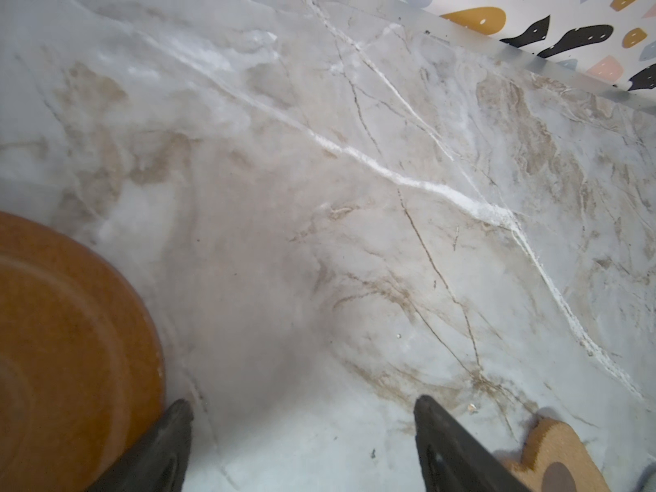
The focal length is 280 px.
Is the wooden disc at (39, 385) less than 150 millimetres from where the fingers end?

yes

